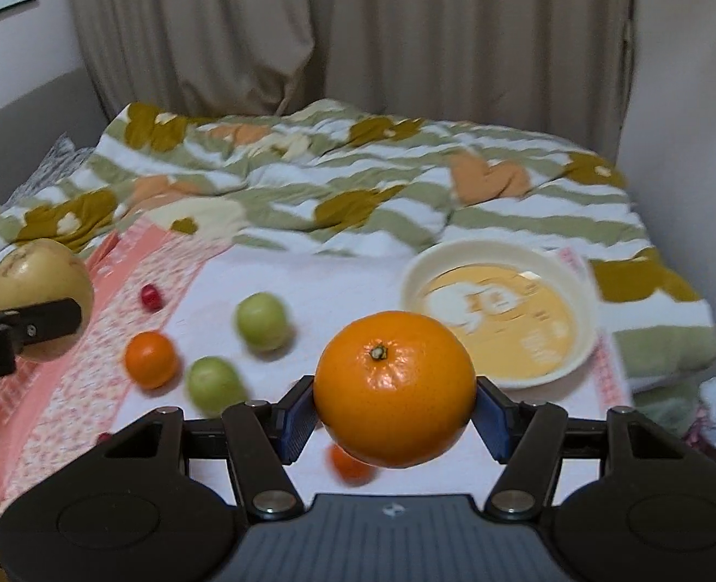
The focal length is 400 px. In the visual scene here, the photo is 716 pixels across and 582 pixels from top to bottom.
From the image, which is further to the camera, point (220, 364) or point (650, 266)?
point (650, 266)

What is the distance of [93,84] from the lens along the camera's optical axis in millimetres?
1334

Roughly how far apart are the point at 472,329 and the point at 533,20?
1.252m

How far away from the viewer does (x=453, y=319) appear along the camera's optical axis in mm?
393

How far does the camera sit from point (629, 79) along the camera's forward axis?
983 millimetres

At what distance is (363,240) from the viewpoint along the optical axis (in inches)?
29.41

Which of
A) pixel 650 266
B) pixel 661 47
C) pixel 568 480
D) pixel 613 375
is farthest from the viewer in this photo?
pixel 661 47

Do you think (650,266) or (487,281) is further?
(650,266)

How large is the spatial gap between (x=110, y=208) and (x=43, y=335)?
1008mm

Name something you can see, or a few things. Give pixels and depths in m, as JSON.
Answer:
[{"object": "white cloth", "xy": [331, 284], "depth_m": 0.450}, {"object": "red fruit", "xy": [150, 296], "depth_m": 0.431}, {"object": "pink patterned mat", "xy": [60, 388], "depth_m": 0.358}, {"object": "large orange", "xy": [393, 388], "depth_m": 0.113}, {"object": "cream bowl", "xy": [582, 301], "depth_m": 0.370}, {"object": "bed", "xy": [331, 169], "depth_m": 1.042}]

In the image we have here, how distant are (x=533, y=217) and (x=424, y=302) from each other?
1.856 feet

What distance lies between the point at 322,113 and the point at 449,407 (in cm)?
134.1

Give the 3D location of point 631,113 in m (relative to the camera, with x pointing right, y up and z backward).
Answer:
(0.887, 0.590, -1.026)

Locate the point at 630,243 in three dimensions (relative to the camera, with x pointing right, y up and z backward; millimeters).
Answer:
(573, 100, -721)

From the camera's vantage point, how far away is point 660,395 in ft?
1.705

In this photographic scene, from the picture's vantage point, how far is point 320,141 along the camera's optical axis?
1.149 metres

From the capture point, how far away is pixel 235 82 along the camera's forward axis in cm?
131.5

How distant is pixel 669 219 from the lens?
2.819 feet
